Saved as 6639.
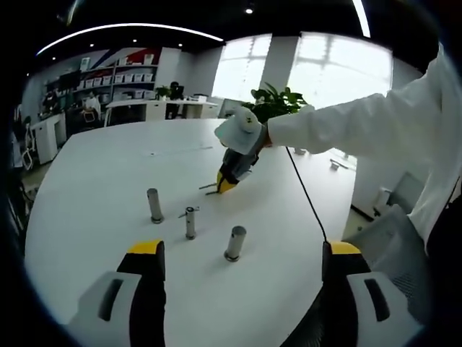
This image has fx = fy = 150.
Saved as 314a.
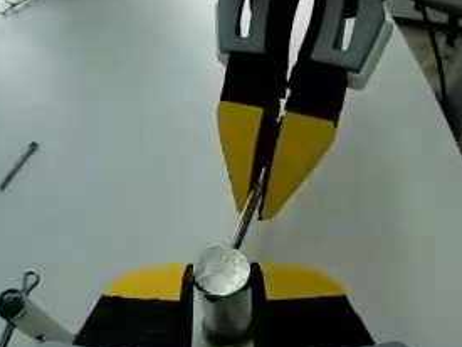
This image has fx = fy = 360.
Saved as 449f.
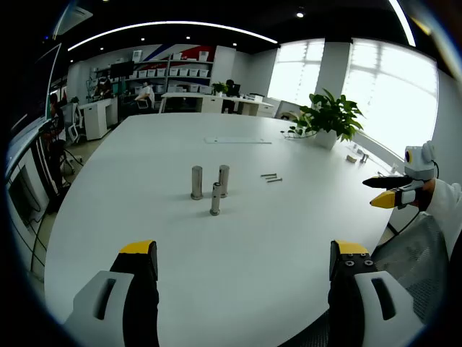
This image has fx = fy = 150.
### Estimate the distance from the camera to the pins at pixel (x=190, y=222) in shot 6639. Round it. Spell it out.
Twenty-two centimetres.

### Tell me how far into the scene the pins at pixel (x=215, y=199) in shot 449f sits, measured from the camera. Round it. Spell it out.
Twenty-five centimetres.

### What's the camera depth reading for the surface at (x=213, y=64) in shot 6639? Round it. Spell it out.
Three hundred seventy-one centimetres.

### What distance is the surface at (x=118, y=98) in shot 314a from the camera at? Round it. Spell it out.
Thirty centimetres.

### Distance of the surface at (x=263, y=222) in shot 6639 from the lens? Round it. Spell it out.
Thirty-one centimetres.

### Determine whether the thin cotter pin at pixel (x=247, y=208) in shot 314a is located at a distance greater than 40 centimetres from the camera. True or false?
False.

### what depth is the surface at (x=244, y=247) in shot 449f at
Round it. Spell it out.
Twenty-two centimetres.

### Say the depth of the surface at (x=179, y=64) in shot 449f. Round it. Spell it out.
Three hundred seventy-eight centimetres.

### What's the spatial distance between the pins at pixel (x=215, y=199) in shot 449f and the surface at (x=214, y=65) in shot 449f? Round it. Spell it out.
Five hundred sixty-six centimetres.

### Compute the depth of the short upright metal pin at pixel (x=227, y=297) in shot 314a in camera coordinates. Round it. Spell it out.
Twelve centimetres.

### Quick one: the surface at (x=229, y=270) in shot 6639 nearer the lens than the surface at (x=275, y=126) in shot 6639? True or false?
True.

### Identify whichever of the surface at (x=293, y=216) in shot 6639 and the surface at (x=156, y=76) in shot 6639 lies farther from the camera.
The surface at (x=156, y=76) in shot 6639.

